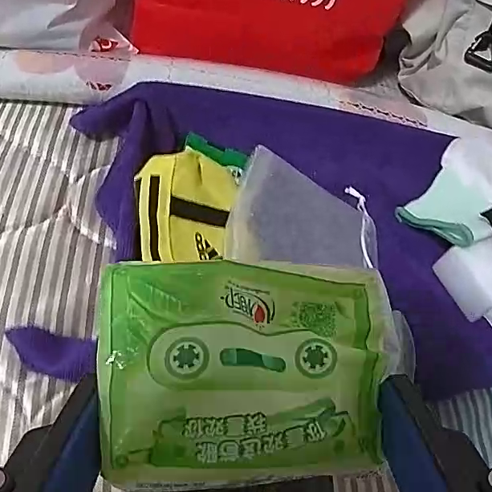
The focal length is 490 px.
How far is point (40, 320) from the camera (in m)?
0.246
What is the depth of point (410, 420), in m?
0.096
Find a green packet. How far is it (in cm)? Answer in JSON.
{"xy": [233, 373], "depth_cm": 10.7}
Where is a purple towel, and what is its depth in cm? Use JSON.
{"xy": [389, 164], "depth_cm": 37.5}
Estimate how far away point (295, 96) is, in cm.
35.4
